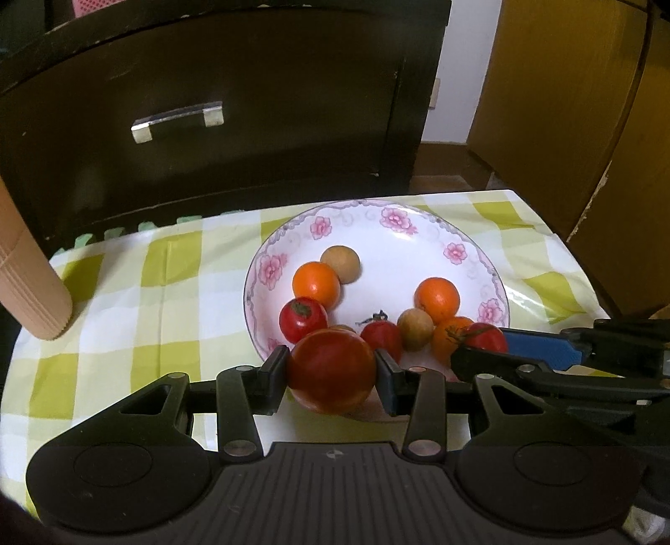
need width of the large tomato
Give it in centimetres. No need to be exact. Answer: about 4 cm
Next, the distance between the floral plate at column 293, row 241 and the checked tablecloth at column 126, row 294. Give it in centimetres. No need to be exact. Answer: about 15 cm
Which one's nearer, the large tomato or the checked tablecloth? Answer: the large tomato
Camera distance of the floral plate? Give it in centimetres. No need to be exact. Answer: about 24 cm
